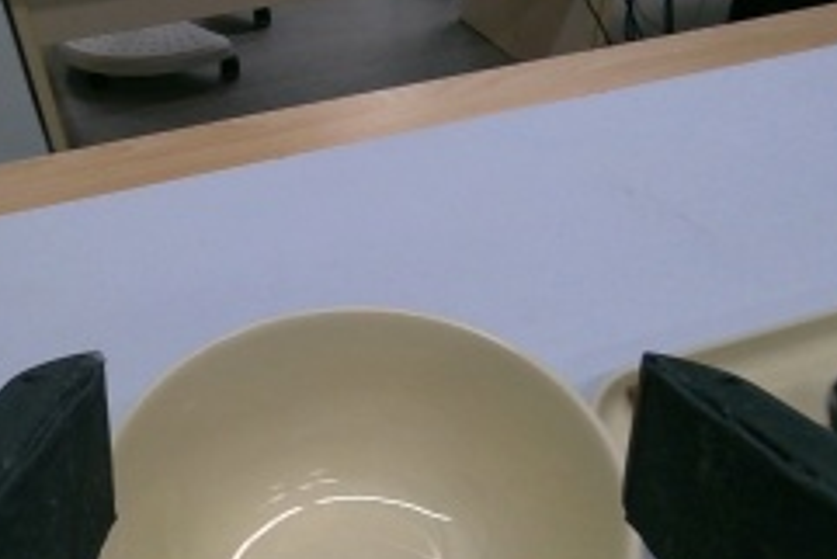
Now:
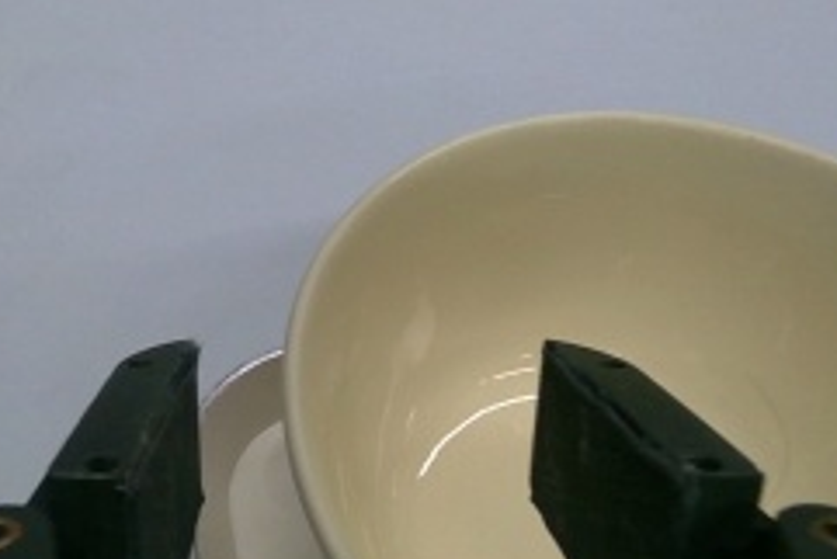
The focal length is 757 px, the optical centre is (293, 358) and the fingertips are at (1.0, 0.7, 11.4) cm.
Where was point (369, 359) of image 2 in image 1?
[171, 489]
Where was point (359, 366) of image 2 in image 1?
[161, 495]
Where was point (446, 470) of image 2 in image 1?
out of view
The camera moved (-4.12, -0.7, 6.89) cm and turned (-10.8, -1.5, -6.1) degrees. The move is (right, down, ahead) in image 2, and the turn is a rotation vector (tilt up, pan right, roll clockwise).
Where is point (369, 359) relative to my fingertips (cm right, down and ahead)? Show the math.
In image 1: (171, 489)
Lens distortion: small
With the camera's turn undone = (171, 489) rotated by (10.8, 1.5, 6.1) degrees = (187, 333)
Shift in x = 187 - 369 = -182 px
Pixels from centre = 187 - 293 = -106 px
Depth = (focal length * move right - pixels from centre * move ahead) / shift = (757 * (-4.12) - (-106) * 6.89) / (-182) = (-3118.84 - (-730.34)) / (-182) = -2388.5 / (-182) = 13.1 cm
Right of the camera = (x - centre x) * depth / focal length = (369 - 293) * 13.1 / 757 = 1.3 cm
Down from the camera = (y - centre y) * depth / focal length = (359 - 358) * 13.1 / 757 = 0.0 cm
Offset = (right, down, depth) - fingertips = (1.3, 0.0, 13.1) - (1.0, 0.7, 11.4) = (0.3, -0.7, 1.7) cm
Would the fingertips close on that exact spot? no
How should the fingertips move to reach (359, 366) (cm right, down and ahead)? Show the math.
In image 1: (161, 495)
Lens distortion: small
With the camera's turn undone = (161, 495) rotated by (10.8, 1.5, 6.1) degrees = (177, 337)
Shift in x = 177 - 359 = -182 px
Pixels from centre = 177 - 293 = -116 px
Depth = (focal length * move right - pixels from centre * move ahead) / shift = (757 * (-4.12) - (-116) * 6.89) / (-182) = (-3118.84 - (-799.24)) / (-182) = -2319.6 / (-182) = 12.7 cm
Right of the camera = (x - centre x) * depth / focal length = (359 - 293) * 12.7 / 757 = 1.1 cm
Down from the camera = (y - centre y) * depth / focal length = (366 - 358) * 12.7 / 757 = 0.1 cm
Offset = (right, down, depth) - fingertips = (1.1, 0.1, 12.7) - (1.0, 0.7, 11.4) = (0.1, -0.6, 1.3) cm
Would the fingertips close on that exact spot? maybe
